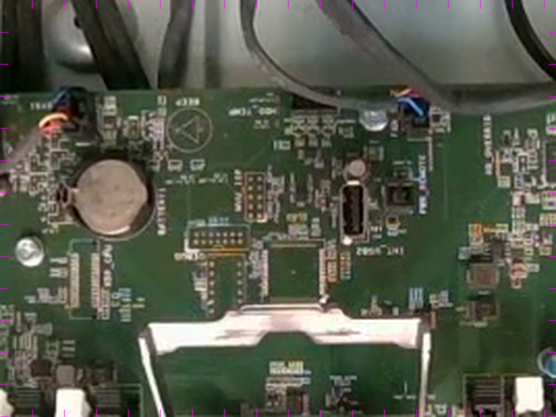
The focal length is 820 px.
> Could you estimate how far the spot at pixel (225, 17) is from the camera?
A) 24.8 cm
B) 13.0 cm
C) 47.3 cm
A
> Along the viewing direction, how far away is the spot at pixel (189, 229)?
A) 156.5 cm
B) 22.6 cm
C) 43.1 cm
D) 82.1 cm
B
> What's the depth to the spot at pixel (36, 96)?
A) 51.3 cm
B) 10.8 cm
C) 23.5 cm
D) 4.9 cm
C
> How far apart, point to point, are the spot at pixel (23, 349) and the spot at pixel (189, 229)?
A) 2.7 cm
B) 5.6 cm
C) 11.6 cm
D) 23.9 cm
B
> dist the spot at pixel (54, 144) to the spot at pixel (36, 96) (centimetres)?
1.4 cm
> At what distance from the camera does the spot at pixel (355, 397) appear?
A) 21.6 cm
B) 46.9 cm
A
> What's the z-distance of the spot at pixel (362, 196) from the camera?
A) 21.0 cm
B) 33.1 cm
A
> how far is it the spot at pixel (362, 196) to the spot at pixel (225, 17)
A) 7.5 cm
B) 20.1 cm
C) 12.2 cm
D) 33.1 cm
A
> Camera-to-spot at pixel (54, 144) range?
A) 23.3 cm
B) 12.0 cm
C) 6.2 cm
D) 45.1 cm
A
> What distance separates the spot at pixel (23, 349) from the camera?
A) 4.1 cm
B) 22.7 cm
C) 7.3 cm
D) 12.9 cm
B
